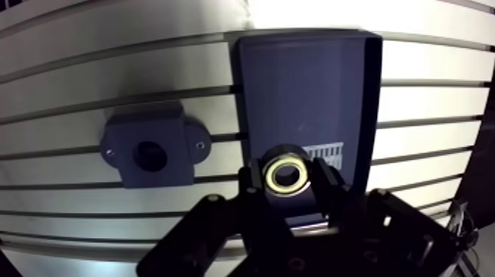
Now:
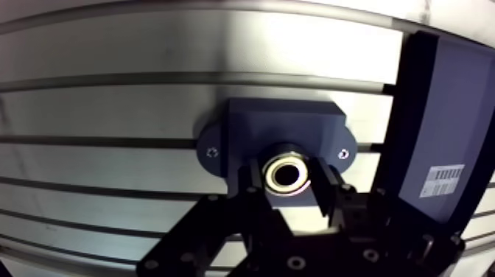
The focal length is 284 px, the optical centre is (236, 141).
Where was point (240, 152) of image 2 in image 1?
[119, 151]
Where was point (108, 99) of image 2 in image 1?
[48, 126]
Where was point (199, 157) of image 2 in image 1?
[104, 157]
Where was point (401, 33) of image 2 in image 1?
[226, 43]
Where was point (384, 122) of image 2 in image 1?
[234, 116]
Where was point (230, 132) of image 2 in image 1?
[109, 139]
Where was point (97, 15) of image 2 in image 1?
[31, 74]
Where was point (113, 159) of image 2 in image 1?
[59, 164]
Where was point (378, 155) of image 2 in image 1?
[238, 142]
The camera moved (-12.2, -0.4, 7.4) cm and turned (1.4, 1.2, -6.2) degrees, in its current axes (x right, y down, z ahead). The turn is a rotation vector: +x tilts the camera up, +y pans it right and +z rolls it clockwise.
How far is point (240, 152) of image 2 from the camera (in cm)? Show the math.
Same point in image 1: (119, 151)
Lens distortion: too large to triangulate
Estimated depth: about 18.1 cm
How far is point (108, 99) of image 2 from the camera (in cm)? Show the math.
Same point in image 1: (48, 126)
Lens distortion: too large to triangulate
Estimated depth: about 18.8 cm
